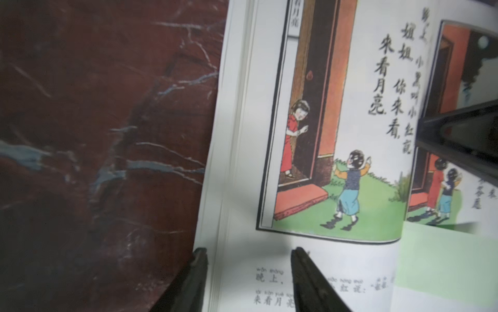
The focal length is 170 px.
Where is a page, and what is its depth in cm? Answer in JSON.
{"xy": [332, 73], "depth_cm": 9.9}
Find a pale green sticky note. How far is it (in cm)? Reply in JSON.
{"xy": [447, 260], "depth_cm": 13.9}
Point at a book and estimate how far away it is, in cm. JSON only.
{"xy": [320, 179], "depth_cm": 10.2}
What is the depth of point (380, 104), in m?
0.100
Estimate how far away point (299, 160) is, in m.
0.101
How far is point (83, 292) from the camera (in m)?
0.089
